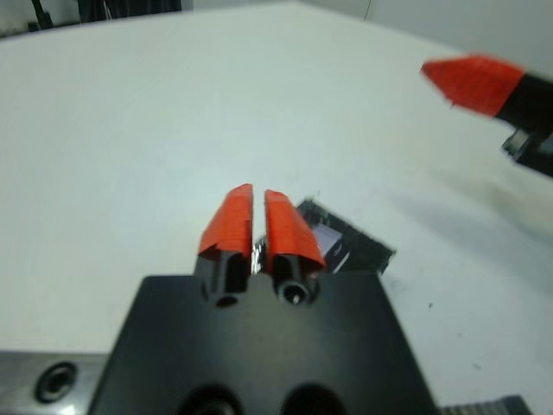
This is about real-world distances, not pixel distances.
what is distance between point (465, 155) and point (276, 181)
~223 mm
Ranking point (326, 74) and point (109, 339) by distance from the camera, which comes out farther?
Point (326, 74)
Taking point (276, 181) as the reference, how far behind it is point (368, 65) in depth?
~264 mm
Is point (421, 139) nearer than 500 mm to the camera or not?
Yep
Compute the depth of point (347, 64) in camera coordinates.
~477 mm
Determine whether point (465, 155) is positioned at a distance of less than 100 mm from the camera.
Nope
